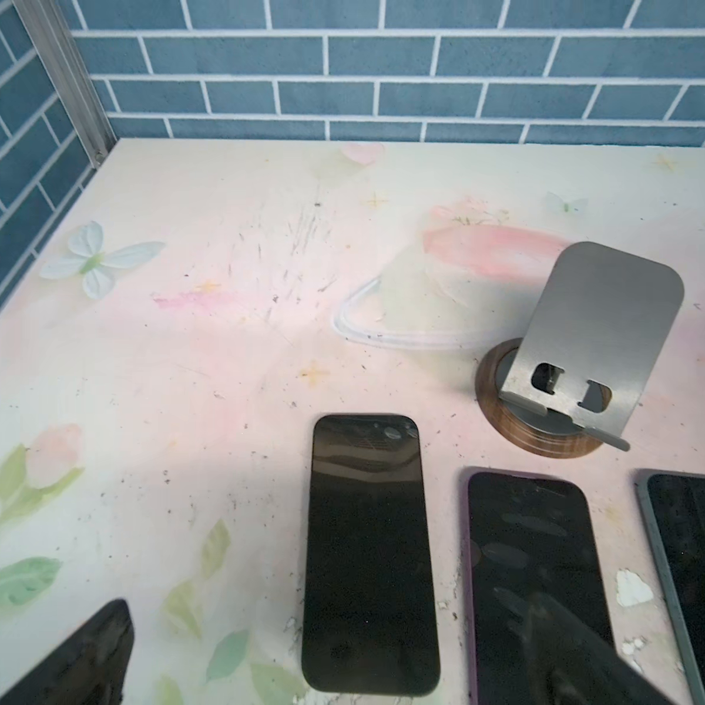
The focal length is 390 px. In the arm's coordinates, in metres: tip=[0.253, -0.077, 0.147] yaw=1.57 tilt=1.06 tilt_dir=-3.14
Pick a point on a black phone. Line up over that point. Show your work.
Black phone: at (368, 647)
Going straight down, the gripper lands at: (322, 648)
Gap right in the picture ≈ 0.024 m
Gap up in the picture ≈ 0.000 m
Picture right, in the arm's axes = (cos(yaw), sin(yaw)) = (cos(1.57), sin(1.57)) = (0.001, 1.000)
Picture up, in the arm's axes = (-sin(yaw), cos(yaw)) = (-1.000, 0.001)
Move = gap right · picture right + gap up · picture up = 0.024 · (0.001, 1.000) + 0.000 · (-1.000, 0.001) = (0.000, 0.024) m
New position = tip + move = (0.253, -0.077) + (0.000, 0.024) = (0.253, -0.053) m
Distance to move = √(0.000² + 0.024²) = 0.024 m
Already lined up (within 0.02 m)? 0.024 ≥ 0.02, so no
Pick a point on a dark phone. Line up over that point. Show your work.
Dark phone: at (533, 551)
Going straight down, the gripper lands at: (322, 648)
Gap right in the picture ≈ 0.123 m
Gap up in the picture ≈ 0.043 m
Picture right, in the arm's axes = (cos(yaw), sin(yaw)) = (cos(1.57), sin(1.57)) = (0.001, 1.000)
Picture up, in the arm's axes = (-sin(yaw), cos(yaw)) = (-1.000, 0.001)
Move = gap right · picture right + gap up · picture up = 0.123 · (0.001, 1.000) + 0.043 · (-1.000, 0.001) = (-0.043, 0.123) m
New position = tip + move = (0.253, -0.077) + (-0.043, 0.123) = (0.210, 0.046) m
Distance to move = √((-0.043)² + 0.123²) = 0.130 m
Already lined up (within 0.02 m)? 0.130 ≥ 0.02, so no
